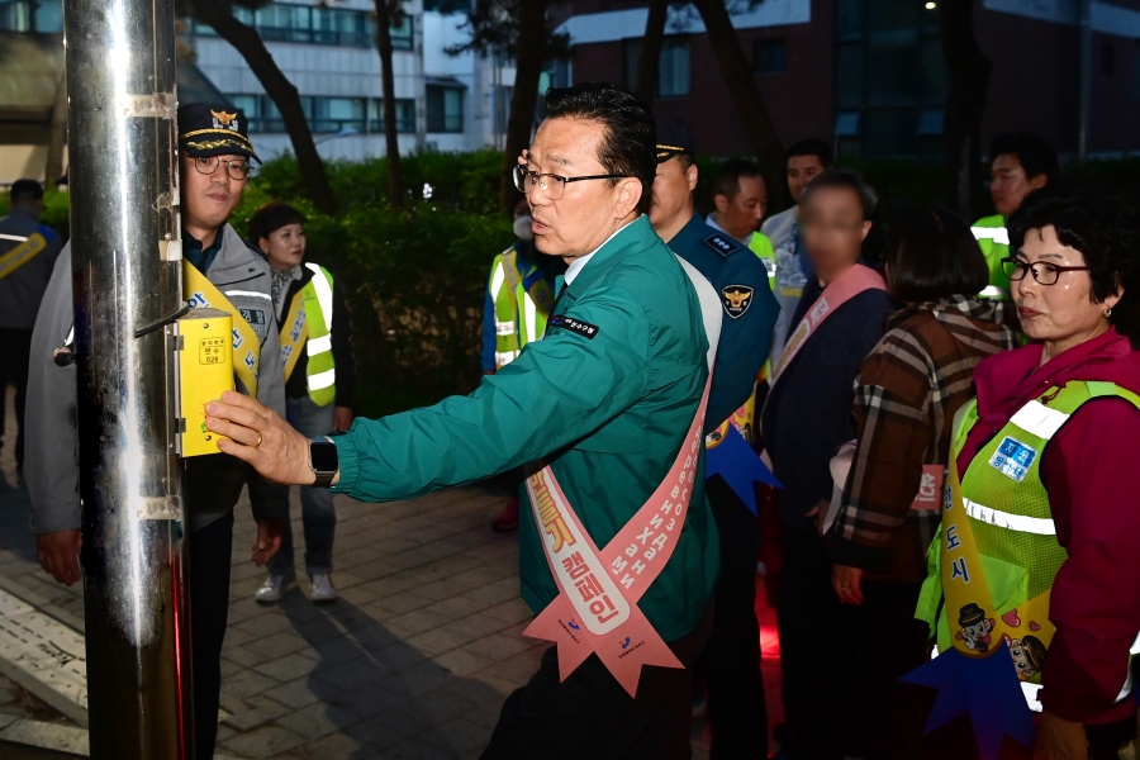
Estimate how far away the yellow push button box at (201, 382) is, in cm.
222.3
